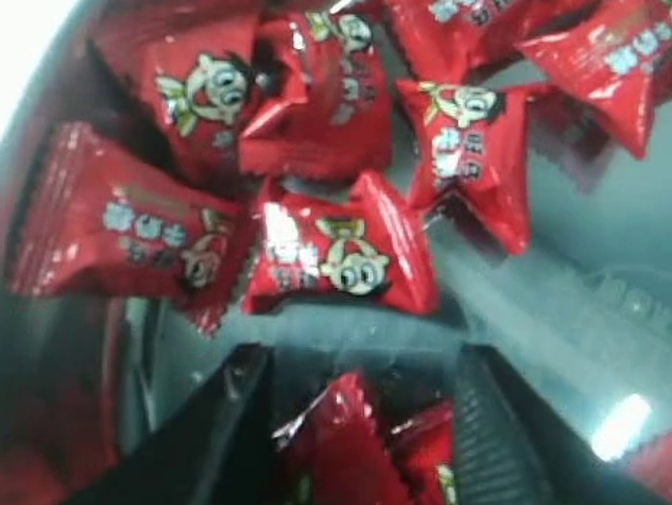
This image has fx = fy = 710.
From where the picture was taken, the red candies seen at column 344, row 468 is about 0.118 metres away.
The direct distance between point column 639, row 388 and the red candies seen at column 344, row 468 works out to 0.061 metres.
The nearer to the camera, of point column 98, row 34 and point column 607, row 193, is point column 98, row 34.
